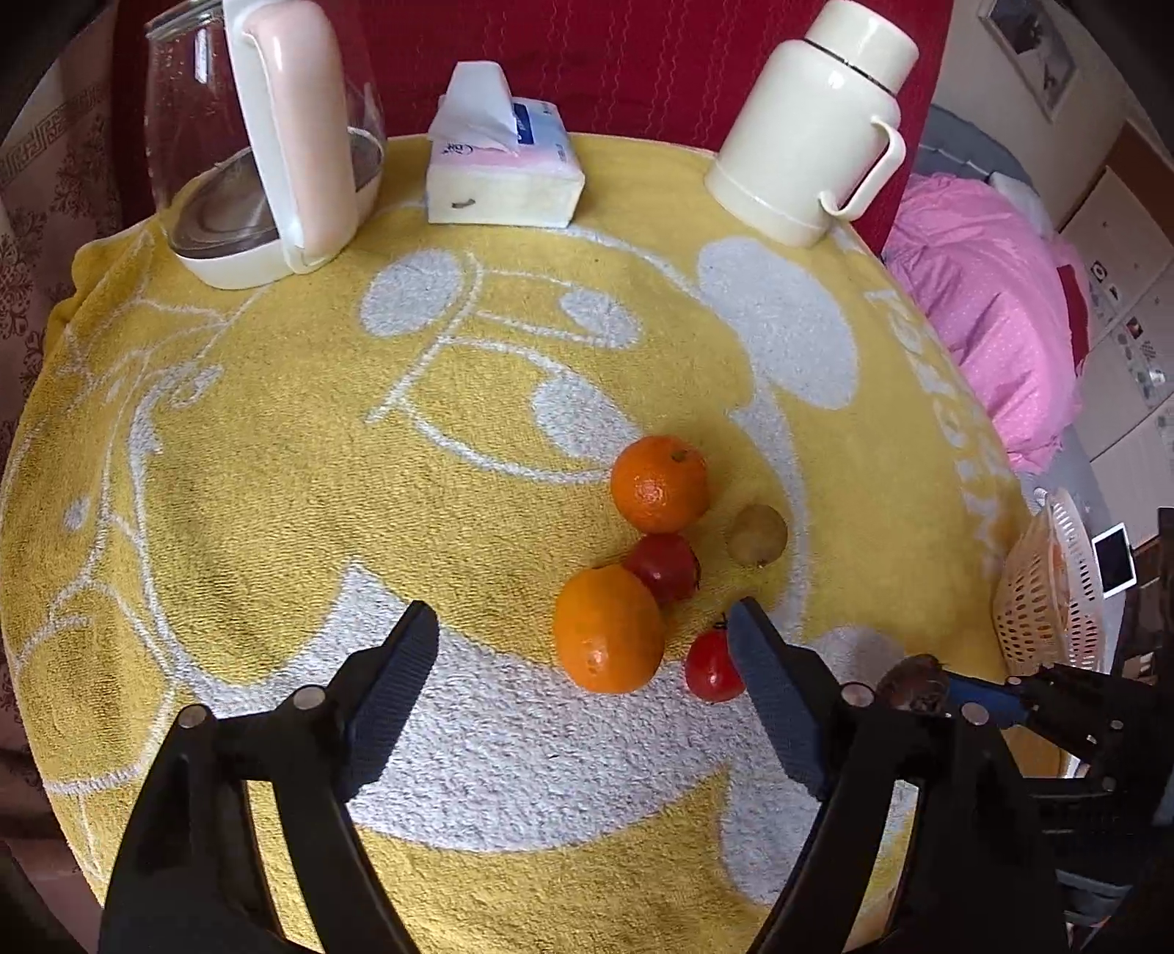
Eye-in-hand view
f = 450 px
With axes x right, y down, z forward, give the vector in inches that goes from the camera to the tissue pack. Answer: (-1.1, -7.0, 8.8)
